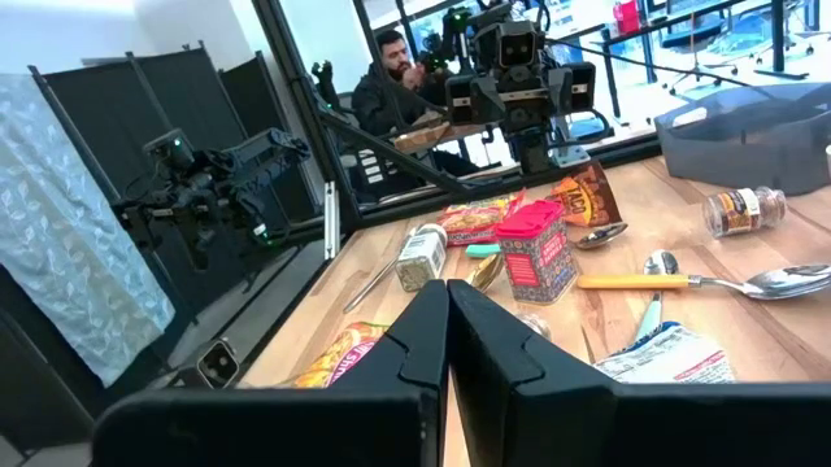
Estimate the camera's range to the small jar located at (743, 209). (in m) 0.393 m
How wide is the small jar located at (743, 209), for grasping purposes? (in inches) 1.6 in
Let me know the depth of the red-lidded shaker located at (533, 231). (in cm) 38.8 cm
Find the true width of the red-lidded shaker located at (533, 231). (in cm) 6.4 cm
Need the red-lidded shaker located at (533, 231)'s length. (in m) 0.095 m
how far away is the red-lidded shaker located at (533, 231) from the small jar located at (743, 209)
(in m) 0.201 m
